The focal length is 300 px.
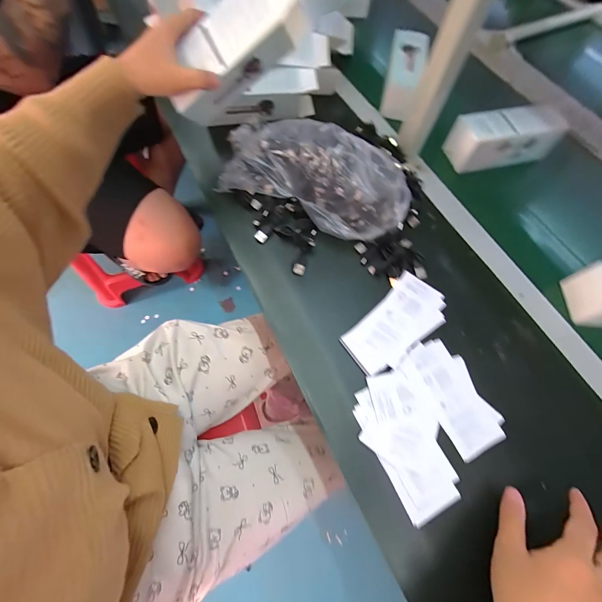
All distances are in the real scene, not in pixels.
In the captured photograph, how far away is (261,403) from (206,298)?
55.6cm

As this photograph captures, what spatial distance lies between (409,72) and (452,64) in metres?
0.18

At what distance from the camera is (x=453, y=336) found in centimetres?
36.8

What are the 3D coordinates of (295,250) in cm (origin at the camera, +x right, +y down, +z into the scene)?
(-0.7, -7.0, 41.6)

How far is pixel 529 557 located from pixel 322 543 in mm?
834

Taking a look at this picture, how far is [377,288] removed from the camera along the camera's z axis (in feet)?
1.31

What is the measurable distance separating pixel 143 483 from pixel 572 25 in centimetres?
126.8

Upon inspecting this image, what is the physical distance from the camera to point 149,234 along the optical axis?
64.6 centimetres

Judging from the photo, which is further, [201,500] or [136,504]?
[201,500]

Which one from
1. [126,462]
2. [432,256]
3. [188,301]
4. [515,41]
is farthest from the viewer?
[188,301]

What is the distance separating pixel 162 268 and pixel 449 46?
655mm

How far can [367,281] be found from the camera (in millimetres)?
402

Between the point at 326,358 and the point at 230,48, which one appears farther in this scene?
the point at 230,48

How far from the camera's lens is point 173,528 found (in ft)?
1.22

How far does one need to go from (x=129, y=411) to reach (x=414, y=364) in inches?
14.66

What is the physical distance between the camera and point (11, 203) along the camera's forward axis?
1.037ft

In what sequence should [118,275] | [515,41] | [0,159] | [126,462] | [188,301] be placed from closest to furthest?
[0,159] → [126,462] → [515,41] → [118,275] → [188,301]

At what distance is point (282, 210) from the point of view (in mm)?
429

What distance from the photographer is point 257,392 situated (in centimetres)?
52.6

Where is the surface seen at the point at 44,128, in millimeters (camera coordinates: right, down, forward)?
(-281, -189, 325)

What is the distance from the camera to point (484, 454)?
1.051 feet

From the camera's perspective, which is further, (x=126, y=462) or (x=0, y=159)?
(x=126, y=462)

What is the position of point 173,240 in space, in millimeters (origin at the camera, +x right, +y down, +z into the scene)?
(-283, -135, 659)
